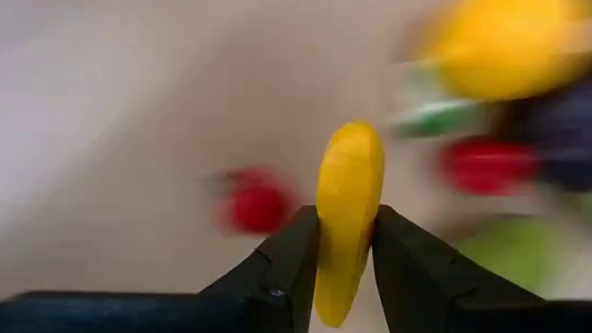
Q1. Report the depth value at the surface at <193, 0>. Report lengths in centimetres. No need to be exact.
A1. About 14 centimetres.

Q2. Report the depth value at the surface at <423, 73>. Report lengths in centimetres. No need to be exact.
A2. About 16 centimetres.

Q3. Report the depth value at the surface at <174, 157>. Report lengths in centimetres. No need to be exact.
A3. About 16 centimetres.

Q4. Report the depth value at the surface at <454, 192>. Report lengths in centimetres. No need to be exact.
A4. About 21 centimetres.

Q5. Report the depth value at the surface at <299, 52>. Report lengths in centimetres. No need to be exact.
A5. About 16 centimetres.

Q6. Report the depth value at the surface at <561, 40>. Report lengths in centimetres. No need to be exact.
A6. About 14 centimetres.

